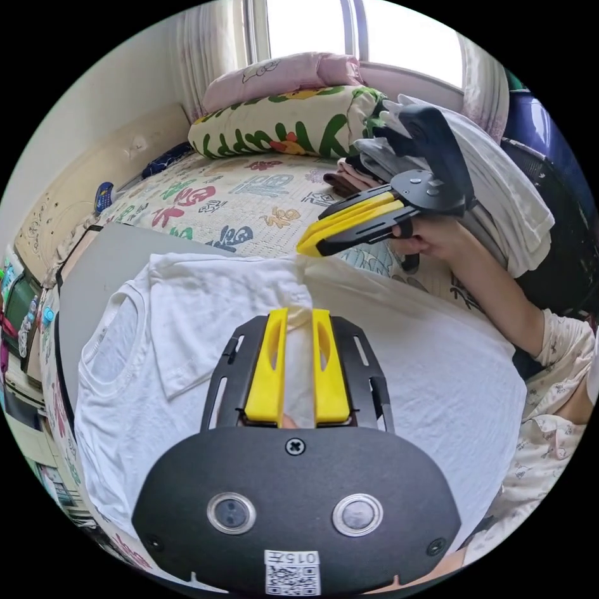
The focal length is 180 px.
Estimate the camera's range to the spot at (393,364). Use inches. Around 9.8 inches.
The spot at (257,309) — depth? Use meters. Around 0.306 meters.
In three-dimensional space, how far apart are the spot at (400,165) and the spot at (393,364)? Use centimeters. Around 50.9 centimeters.
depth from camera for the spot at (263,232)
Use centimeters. Around 44.9 centimeters.
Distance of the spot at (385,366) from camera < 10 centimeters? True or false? False.
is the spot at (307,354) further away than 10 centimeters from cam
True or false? True.
